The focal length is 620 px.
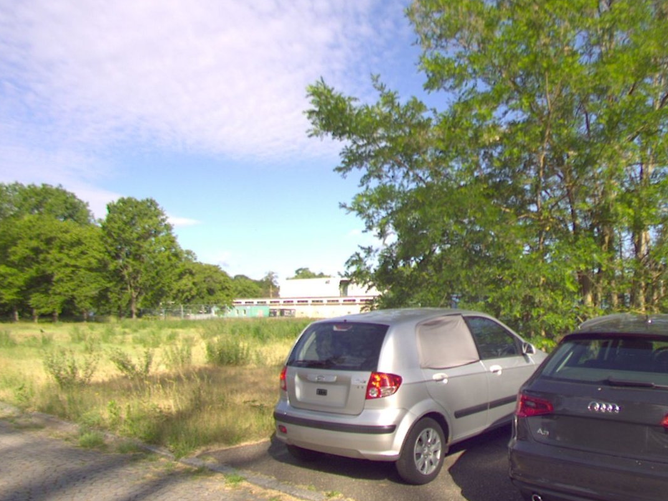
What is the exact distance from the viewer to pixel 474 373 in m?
5.71

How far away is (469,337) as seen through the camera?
5.92 metres

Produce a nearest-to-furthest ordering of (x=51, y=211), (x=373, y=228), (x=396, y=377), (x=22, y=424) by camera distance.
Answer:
(x=396, y=377), (x=22, y=424), (x=373, y=228), (x=51, y=211)

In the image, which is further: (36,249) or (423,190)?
(36,249)

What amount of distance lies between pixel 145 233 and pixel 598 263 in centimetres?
5214

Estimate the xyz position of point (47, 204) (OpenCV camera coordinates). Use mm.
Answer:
(-35445, -5354, 84473)

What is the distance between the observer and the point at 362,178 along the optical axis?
10435 mm

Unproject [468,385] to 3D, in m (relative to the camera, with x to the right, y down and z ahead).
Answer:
(1.26, 1.22, 5.62)

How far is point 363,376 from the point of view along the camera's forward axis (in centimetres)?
513

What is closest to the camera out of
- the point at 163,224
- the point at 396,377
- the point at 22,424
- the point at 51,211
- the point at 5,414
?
the point at 396,377

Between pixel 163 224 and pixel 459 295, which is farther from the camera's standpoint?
pixel 163 224

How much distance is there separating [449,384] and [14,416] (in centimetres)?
759

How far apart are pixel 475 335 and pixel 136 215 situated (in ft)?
184

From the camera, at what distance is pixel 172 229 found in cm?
6128

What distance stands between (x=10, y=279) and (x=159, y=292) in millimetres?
16419

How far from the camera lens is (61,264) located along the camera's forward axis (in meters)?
65.5

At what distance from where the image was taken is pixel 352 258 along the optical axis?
10.8 m

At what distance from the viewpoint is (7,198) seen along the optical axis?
277 ft

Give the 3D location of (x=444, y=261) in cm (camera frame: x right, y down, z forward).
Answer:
(204, 19, 1125)

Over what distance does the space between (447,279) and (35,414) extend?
21.7ft

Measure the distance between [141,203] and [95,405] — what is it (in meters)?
52.4

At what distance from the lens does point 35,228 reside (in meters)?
71.6

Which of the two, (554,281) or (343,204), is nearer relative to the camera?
(554,281)
